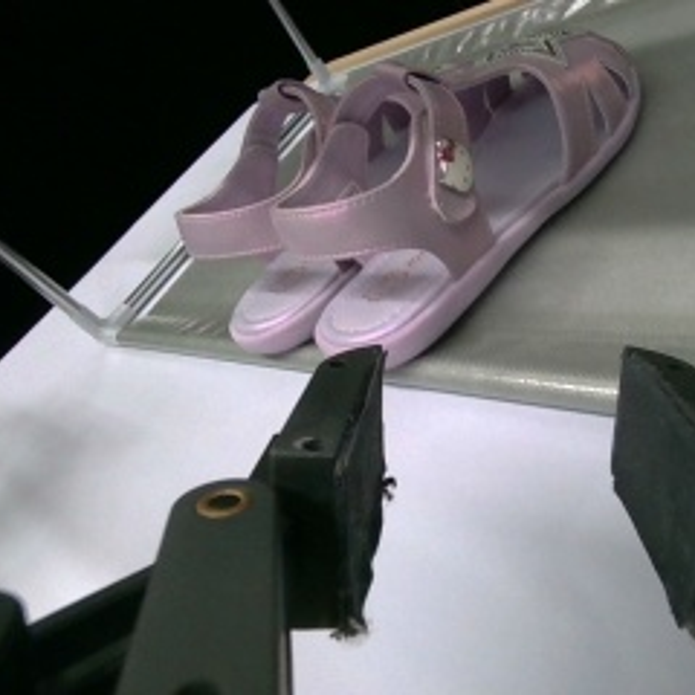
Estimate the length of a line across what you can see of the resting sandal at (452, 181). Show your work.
Actual size ≈ 8.2 cm
Edges: (355, 87), (519, 246)
Size in the image = √((519 - 355)² + (246 - 87)²) = 228 px
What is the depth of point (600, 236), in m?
0.210
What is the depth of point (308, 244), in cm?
18.7
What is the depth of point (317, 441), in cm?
7.4
